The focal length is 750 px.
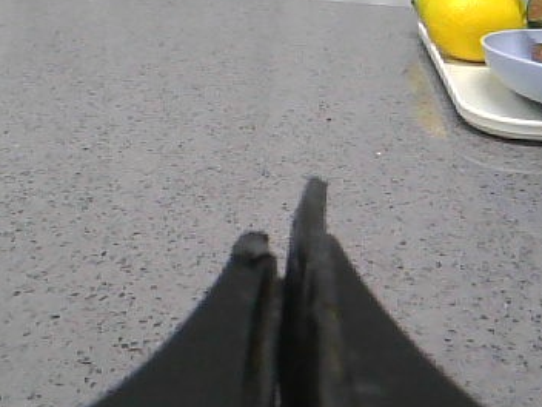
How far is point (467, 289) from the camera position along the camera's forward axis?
0.297 metres

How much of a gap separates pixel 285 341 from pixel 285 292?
0.036 ft

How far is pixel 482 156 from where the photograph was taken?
0.416m

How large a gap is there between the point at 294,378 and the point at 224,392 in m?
0.026

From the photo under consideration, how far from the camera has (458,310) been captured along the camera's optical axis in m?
0.284

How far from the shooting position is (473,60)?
0.568 meters

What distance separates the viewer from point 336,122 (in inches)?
17.71

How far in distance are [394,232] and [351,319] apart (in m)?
0.250

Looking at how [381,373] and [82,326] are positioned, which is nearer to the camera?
[381,373]

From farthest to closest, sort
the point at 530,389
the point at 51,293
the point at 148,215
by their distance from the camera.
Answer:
the point at 148,215
the point at 51,293
the point at 530,389

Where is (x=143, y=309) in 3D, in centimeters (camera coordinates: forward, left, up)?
(27.7, 4.5, -3.7)

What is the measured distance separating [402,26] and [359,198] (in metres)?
0.365

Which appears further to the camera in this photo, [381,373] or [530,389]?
[530,389]

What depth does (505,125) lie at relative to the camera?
1.411 feet

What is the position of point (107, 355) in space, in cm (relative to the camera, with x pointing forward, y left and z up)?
(25.4, 5.3, -4.8)

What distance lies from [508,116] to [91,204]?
0.266 m

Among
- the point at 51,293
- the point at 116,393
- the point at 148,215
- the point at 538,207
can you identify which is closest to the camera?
the point at 116,393

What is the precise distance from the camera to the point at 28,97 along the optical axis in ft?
1.512

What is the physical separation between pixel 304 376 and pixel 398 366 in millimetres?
15

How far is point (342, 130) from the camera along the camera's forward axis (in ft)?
1.444

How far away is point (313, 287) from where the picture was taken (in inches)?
3.81

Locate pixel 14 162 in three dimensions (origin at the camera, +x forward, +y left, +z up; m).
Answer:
(0.380, 0.127, 0.021)
